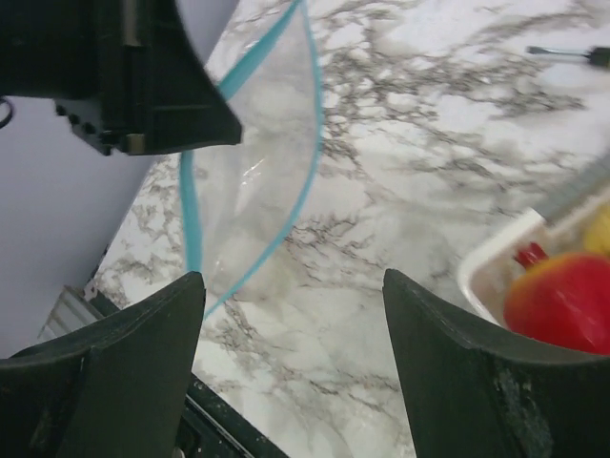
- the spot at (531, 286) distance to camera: 20 cm
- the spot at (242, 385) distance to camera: 38 cm
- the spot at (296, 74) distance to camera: 50 cm
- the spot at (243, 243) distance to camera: 45 cm
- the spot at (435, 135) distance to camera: 37 cm
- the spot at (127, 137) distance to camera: 17 cm
